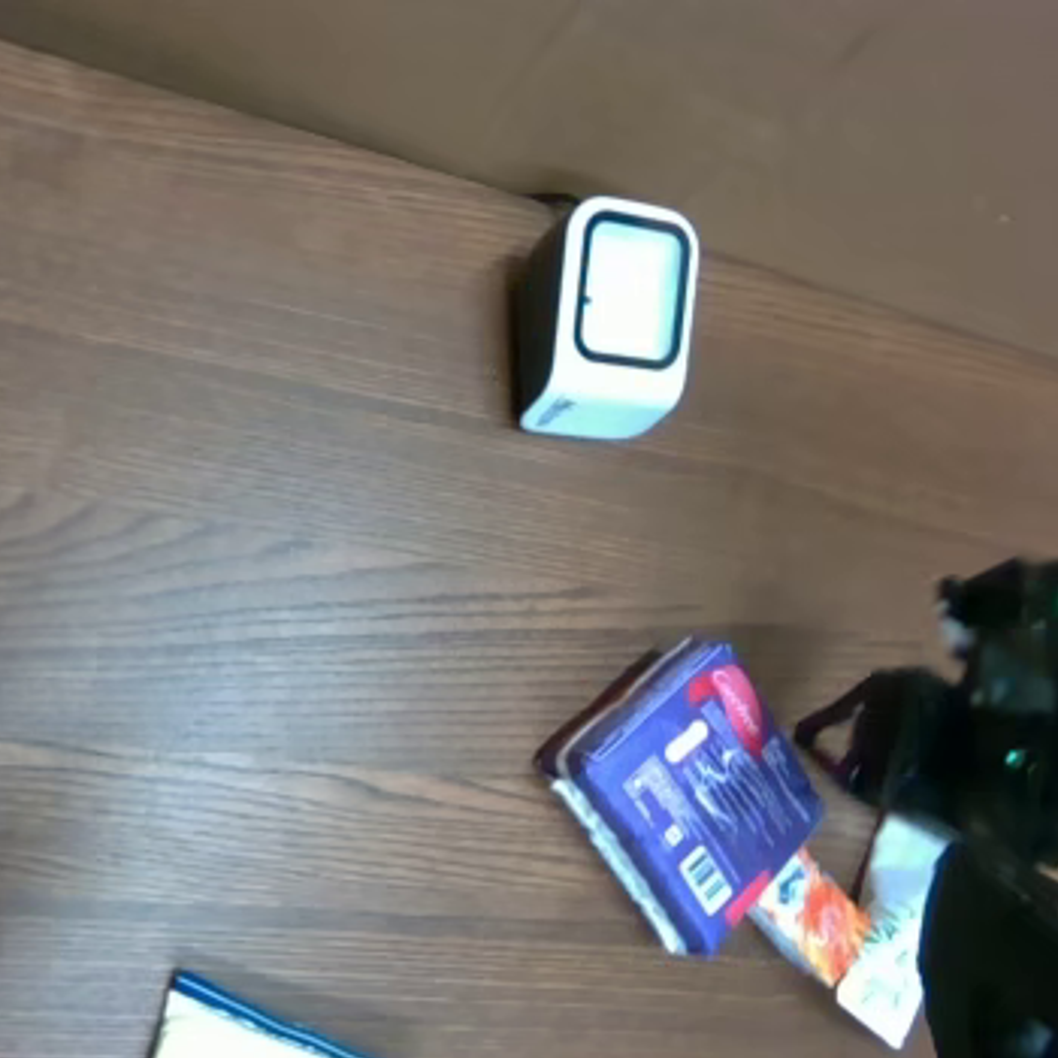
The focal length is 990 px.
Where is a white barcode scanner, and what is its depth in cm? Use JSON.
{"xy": [606, 297], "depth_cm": 55.5}
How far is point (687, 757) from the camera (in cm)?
52.9
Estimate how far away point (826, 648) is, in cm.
66.5
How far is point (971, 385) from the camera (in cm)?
77.4
